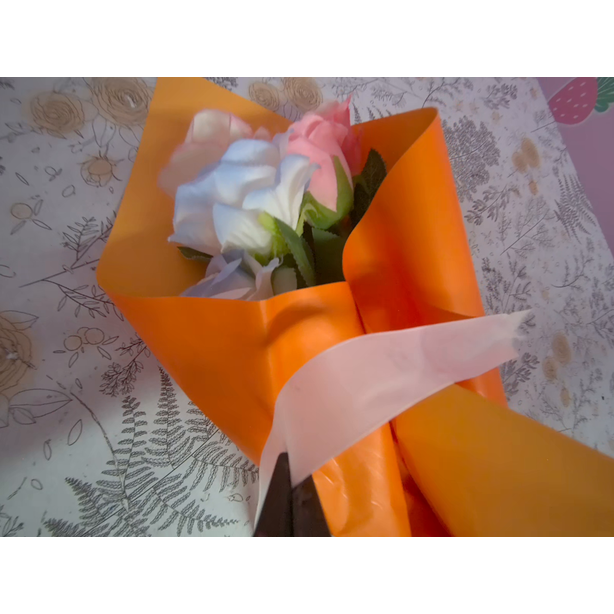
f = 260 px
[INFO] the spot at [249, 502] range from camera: 16.1 cm.
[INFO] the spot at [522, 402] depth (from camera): 29.3 cm.
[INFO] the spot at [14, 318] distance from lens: 13.0 cm.
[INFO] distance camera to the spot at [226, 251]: 12.3 cm.
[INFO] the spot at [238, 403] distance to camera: 10.8 cm.
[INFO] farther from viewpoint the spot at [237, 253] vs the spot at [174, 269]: The spot at [174, 269].
